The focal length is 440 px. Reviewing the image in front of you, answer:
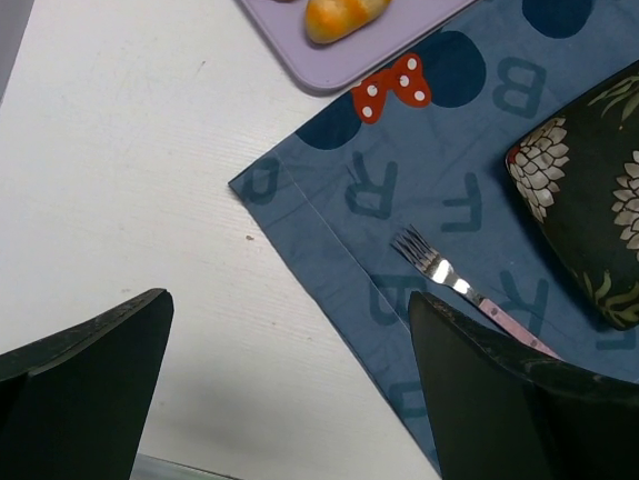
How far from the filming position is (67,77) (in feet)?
1.302

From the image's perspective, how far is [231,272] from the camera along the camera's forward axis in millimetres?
390

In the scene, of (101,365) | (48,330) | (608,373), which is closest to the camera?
(101,365)

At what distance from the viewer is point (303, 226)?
1.295 ft

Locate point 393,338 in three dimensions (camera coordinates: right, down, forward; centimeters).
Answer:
(6.6, 8.8, 39.0)

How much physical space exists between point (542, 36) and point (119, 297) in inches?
18.39

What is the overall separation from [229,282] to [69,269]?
144 millimetres

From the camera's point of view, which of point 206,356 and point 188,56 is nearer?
point 206,356

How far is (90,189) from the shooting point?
15.30 inches

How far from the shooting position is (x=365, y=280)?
1.289 feet

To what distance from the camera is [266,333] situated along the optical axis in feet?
1.269

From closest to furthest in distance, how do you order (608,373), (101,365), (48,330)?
1. (101,365)
2. (48,330)
3. (608,373)

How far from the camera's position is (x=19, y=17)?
39.9cm

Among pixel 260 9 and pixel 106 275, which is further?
pixel 260 9

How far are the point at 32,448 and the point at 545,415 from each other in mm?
85

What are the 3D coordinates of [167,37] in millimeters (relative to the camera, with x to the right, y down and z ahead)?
(-143, -190, 406)

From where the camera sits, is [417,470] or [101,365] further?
[417,470]

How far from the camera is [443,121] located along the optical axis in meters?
0.414

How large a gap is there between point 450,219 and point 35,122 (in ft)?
1.284

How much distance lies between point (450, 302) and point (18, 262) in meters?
0.391

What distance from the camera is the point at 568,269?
1.261ft

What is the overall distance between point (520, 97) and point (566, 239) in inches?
5.54

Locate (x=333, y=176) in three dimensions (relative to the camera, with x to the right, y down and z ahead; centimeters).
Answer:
(1.3, -5.8, 40.0)
